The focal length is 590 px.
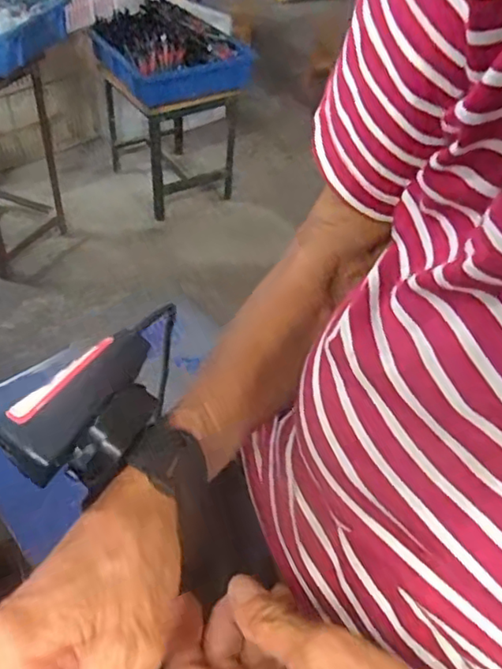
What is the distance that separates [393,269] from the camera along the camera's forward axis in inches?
10.43

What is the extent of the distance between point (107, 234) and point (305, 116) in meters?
0.716

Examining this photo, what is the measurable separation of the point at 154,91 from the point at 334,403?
121.6 centimetres

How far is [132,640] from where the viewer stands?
182mm

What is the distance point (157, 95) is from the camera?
4.309ft

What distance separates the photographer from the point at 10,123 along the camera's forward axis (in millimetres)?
1681

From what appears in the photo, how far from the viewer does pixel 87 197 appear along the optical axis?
1575 mm

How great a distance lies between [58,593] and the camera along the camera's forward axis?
184mm

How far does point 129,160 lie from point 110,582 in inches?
66.01

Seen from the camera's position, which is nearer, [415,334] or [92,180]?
[415,334]

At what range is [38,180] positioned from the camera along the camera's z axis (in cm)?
173.7

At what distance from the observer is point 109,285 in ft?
4.251

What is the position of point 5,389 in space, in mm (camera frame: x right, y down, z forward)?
(-406, 91, 909)

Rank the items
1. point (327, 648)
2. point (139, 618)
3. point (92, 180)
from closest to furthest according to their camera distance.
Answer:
point (139, 618) < point (327, 648) < point (92, 180)

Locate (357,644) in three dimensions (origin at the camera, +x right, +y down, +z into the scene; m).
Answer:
(0.036, 0.111, 0.219)

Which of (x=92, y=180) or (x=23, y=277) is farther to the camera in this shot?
(x=92, y=180)

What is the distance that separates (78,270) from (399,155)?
118.3 cm

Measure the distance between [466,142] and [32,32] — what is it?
1115 mm

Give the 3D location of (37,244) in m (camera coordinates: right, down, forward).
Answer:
(-0.545, -0.226, 1.415)

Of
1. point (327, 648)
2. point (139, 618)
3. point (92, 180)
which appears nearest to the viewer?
point (139, 618)

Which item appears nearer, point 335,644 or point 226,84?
point 335,644

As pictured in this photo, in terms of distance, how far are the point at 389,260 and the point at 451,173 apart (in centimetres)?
4.9

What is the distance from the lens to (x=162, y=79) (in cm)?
129.5
